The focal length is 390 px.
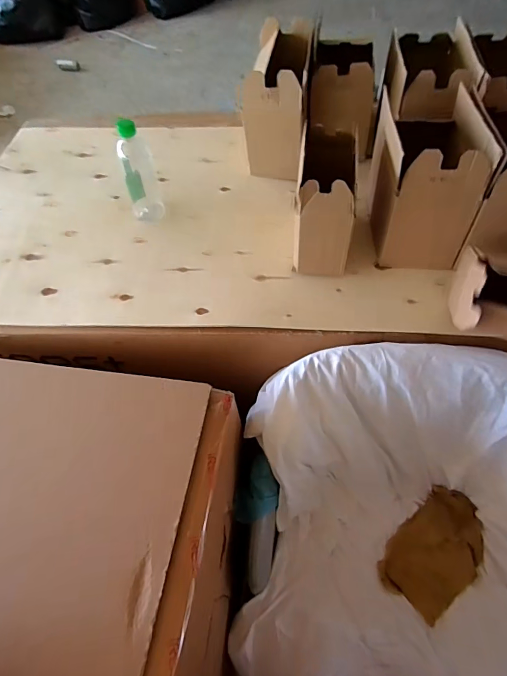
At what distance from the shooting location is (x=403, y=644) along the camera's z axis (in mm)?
687

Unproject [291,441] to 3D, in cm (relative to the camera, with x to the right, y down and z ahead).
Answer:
(6.4, 17.4, 65.9)

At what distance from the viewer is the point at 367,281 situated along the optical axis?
713 mm

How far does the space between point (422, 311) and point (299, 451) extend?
318mm

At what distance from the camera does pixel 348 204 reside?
2.006 feet

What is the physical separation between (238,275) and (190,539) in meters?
0.45

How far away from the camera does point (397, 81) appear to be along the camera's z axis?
74.7cm

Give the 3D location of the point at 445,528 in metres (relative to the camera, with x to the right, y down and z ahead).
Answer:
(0.381, 0.378, 0.774)

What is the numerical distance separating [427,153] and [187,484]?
58.7 centimetres

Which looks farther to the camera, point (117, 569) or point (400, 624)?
point (400, 624)

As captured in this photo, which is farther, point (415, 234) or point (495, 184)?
point (415, 234)

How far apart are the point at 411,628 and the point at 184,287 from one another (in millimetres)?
742

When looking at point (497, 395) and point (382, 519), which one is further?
point (382, 519)

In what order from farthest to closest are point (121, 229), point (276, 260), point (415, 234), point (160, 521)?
point (121, 229) → point (276, 260) → point (415, 234) → point (160, 521)

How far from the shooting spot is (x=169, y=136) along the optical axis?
964mm

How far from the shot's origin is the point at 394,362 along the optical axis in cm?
63.0

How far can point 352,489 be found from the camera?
0.78 metres

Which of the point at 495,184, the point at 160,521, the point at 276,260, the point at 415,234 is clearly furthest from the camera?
the point at 276,260

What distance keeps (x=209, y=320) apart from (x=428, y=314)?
376 mm

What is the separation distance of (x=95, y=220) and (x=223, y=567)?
74.0 cm

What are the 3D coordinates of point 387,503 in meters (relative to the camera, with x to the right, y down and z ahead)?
(0.272, 0.336, 0.790)

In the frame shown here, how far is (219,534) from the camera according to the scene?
24.07 inches

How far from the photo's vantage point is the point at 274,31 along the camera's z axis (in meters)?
0.85
